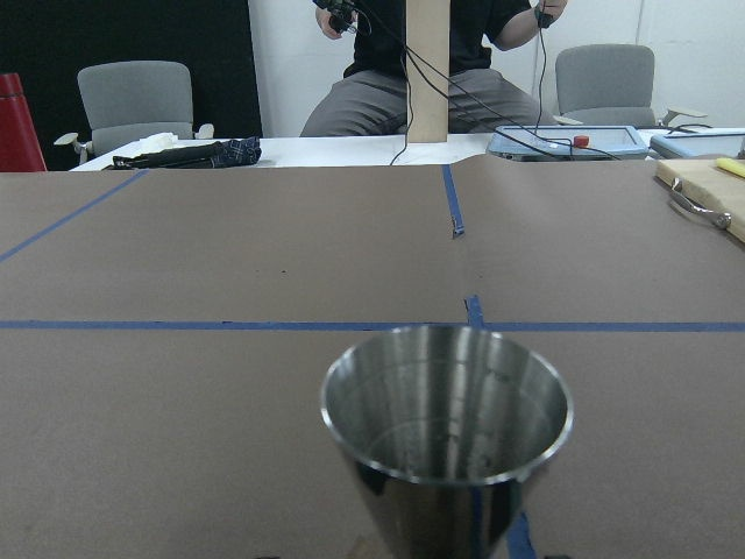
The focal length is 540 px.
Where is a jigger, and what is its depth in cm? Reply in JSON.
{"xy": [444, 416], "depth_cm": 16.3}
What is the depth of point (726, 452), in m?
0.24
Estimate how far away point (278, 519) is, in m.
0.22
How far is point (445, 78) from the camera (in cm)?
122.7
